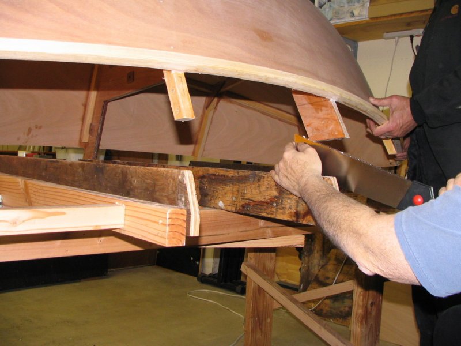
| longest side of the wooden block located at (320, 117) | 0.2 m |
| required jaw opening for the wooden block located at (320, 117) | 0.1 m |
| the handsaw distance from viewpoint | 1.6 m |
